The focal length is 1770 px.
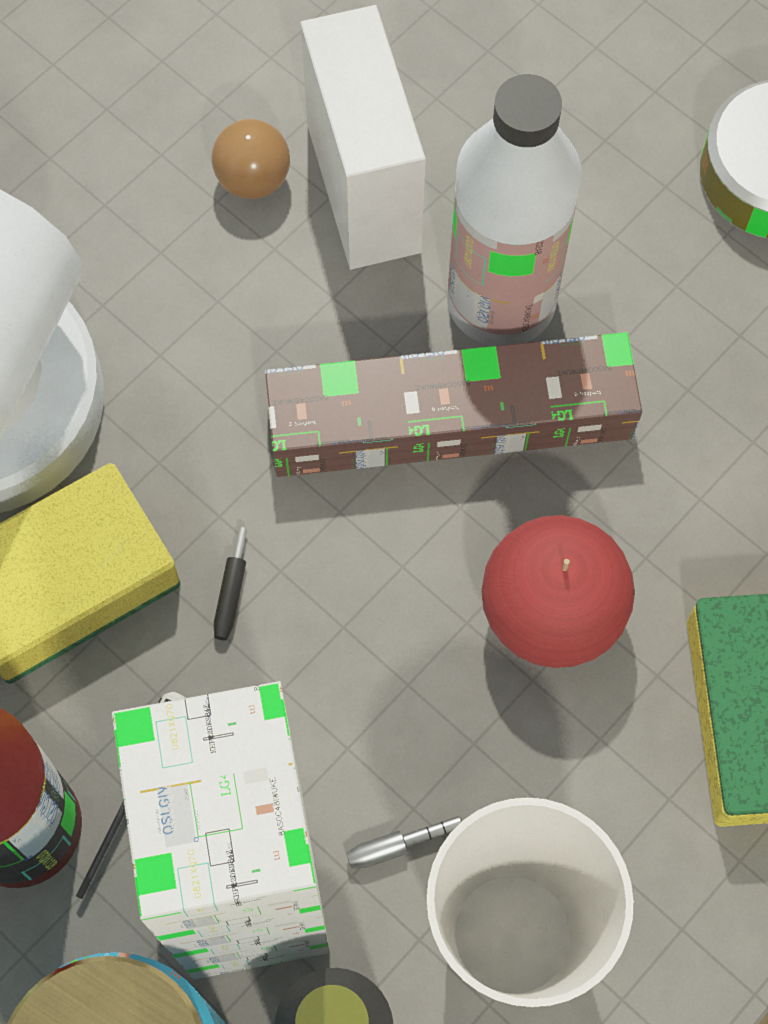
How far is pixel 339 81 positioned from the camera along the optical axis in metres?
0.89

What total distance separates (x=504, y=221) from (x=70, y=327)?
9.34 inches

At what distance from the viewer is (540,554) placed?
835 millimetres

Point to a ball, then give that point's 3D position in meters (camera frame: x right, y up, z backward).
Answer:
(250,158), at (-0.071, 0.188, -0.943)

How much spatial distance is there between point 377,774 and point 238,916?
19.3 cm

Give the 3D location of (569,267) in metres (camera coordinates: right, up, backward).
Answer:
(0.101, 0.133, -0.965)

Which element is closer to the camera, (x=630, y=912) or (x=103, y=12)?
(x=630, y=912)

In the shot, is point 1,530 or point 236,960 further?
point 1,530

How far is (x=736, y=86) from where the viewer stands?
3.304 feet

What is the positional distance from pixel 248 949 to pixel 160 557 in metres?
0.20

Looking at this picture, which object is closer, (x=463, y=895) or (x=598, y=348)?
(x=463, y=895)

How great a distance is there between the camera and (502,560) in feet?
2.77

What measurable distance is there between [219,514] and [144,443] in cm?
5.7

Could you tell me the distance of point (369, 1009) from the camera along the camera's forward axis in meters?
0.74

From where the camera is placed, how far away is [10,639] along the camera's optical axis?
0.85 meters

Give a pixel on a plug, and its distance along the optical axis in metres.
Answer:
[230, 590], 0.888 metres

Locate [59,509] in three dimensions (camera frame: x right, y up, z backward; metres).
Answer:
(-0.161, 0.001, -0.877)

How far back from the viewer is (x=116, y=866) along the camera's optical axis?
0.85 metres

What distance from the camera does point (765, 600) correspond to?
0.86 m
